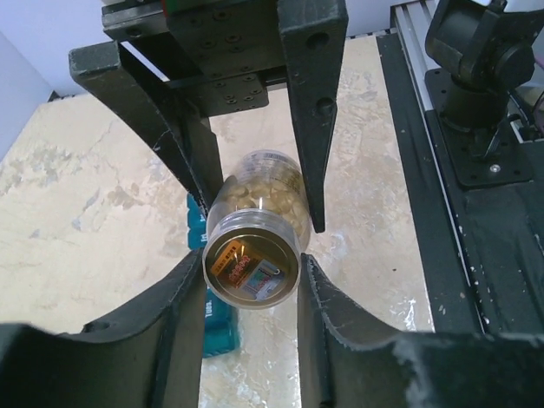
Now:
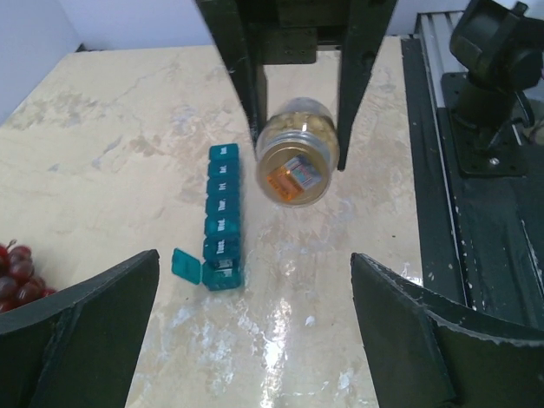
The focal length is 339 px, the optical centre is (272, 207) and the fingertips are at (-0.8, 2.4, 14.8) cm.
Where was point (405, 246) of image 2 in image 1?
[408, 279]
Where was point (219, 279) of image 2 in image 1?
[212, 345]
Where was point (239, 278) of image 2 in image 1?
[232, 340]
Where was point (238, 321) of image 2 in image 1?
[237, 391]
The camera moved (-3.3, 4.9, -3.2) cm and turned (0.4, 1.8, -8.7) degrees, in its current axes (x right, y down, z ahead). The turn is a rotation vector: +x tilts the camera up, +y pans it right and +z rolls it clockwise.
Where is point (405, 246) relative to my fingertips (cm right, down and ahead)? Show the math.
In image 1: (408, 279)
Lens distortion: small
With the camera's turn undone = (408, 279) rotated by (-0.4, -1.8, 8.7) degrees = (384, 299)
Shift in y = 299 - 246 = 53 px
Pixels from centre = 299 - 207 = 92 px
Depth = (focal length * move down - pixels from centre * move ahead) / shift = (339 * 4.9 - 92 * (-3.2)) / 53 = (1661.1 - (-294.4)) / 53 = 1955.5 / 53 = 36.9 cm
Right of the camera = (x - centre x) * depth / focal length = (405 - 272) * 36.9 / 339 = 14.5 cm
Down from the camera = (y - centre y) * depth / focal length = (246 - 207) * 36.9 / 339 = 4.2 cm
From the fingertips = (right, down, depth) - fingertips = (14.5, 4.2, 36.9) - (-0.8, 2.4, 14.8) = (15.3, 1.8, 22.1) cm
Between the fingers? no
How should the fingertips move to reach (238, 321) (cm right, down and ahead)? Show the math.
In image 1: (237, 391)
Lens distortion: small
With the camera's turn undone = (237, 391) rotated by (-0.4, -1.8, 8.7) degrees = (198, 387)
Shift in y = 387 - 321 = 66 px
Pixels from centre = 387 - 207 = 180 px
Depth = (focal length * move down - pixels from centre * move ahead) / shift = (339 * 4.9 - 180 * (-3.2)) / 66 = (1661.1 - (-576)) / 66 = 2237.1 / 66 = 33.9 cm
Right of the camera = (x - centre x) * depth / focal length = (238 - 272) * 33.9 / 339 = -3.4 cm
Down from the camera = (y - centre y) * depth / focal length = (321 - 207) * 33.9 / 339 = 11.4 cm
From the fingertips = (right, down, depth) - fingertips = (-3.4, 11.4, 33.9) - (-0.8, 2.4, 14.8) = (-2.6, 9.0, 19.1) cm
Between the fingers? no
